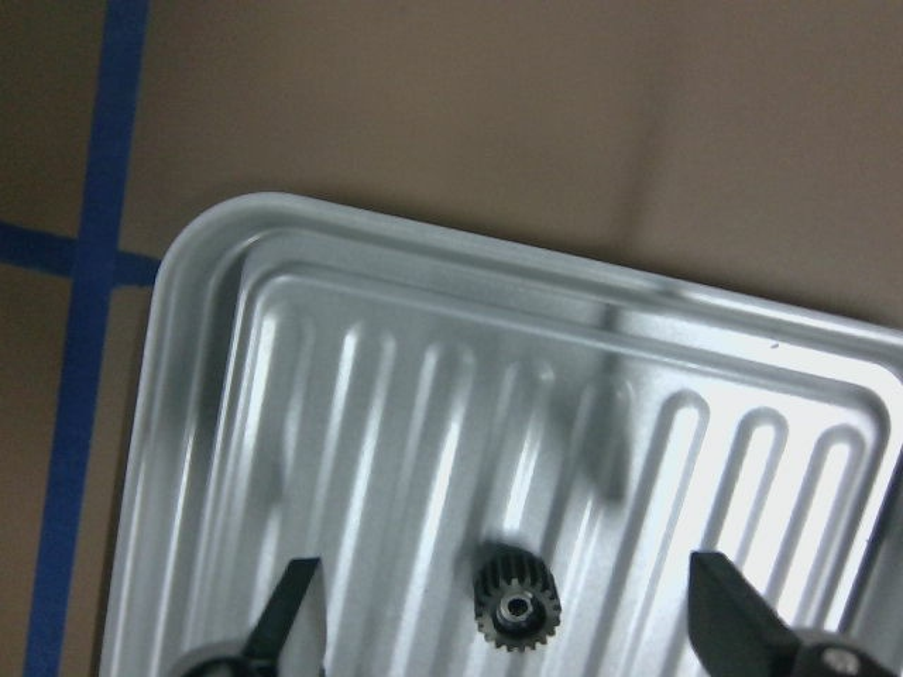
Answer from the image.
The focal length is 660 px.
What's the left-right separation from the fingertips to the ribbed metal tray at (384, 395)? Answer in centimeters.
My estimate is 2.9 centimeters left.

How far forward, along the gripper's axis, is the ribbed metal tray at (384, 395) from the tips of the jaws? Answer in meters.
About 0.010 meters, forward only.

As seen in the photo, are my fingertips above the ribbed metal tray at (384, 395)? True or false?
False.

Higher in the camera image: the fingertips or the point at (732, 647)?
The fingertips are higher in the camera image.

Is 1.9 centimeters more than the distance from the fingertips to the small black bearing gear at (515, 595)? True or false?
True

